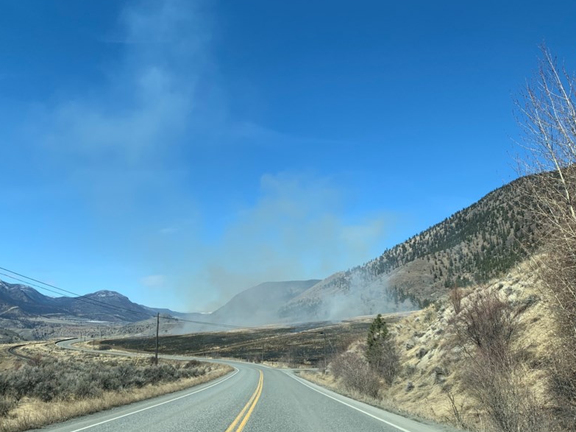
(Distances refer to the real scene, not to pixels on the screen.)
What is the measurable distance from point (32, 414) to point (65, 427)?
2477 mm

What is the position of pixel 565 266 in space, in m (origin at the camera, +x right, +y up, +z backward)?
(5.27, -0.96, -7.44)

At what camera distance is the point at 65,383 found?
2070 centimetres

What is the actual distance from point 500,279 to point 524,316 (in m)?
8.15

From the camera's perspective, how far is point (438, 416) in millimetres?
16130

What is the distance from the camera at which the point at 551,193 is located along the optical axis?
775cm

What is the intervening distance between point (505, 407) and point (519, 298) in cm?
1255

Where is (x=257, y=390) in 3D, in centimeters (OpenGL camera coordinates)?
(-183, -1078, -2505)

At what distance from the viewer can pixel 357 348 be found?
139 feet

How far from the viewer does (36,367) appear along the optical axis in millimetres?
22975

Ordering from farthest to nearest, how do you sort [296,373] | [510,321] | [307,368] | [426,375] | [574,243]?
[307,368]
[296,373]
[426,375]
[510,321]
[574,243]

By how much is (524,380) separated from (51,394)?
20488mm

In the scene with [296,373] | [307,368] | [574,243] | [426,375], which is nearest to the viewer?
[574,243]

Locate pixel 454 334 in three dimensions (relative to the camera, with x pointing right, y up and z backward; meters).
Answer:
(10.30, -7.28, -24.41)

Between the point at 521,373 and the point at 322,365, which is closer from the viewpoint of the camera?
the point at 521,373

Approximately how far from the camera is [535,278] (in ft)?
31.1

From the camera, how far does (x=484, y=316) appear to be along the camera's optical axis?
64.6 ft

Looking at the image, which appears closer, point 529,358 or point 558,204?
point 558,204

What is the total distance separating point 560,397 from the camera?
766 centimetres

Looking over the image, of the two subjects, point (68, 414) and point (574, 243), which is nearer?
point (574, 243)

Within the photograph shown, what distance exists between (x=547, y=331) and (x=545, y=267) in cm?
1037

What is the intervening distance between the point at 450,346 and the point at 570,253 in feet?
64.5

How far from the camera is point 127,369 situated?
3040cm
